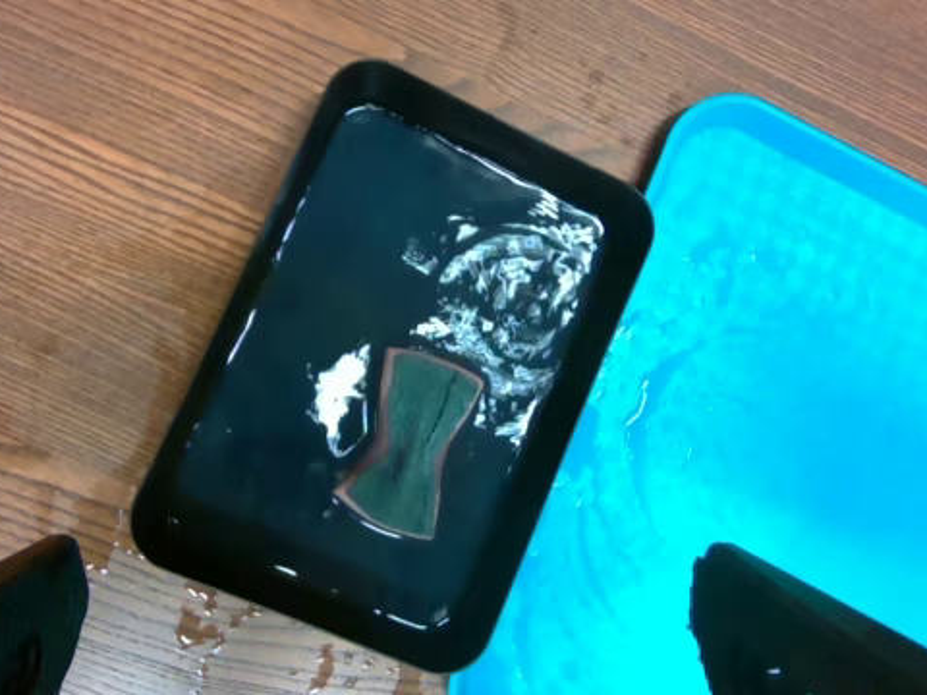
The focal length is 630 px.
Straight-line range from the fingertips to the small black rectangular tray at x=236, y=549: twenty-six centimetres.
